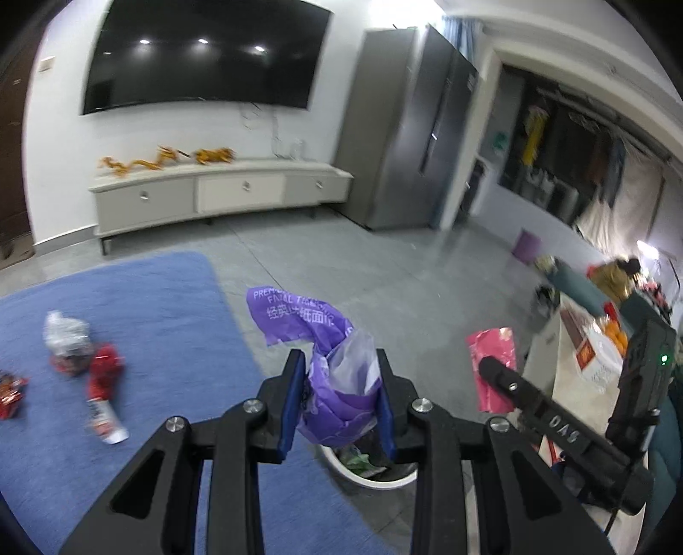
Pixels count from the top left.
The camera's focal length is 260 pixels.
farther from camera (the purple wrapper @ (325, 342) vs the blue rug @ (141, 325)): the blue rug
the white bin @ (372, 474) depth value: 19.9 inches
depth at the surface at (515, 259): 104.1 inches
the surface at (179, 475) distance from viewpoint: 1.9 inches
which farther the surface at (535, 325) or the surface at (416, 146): the surface at (416, 146)
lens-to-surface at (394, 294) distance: 54.2 inches
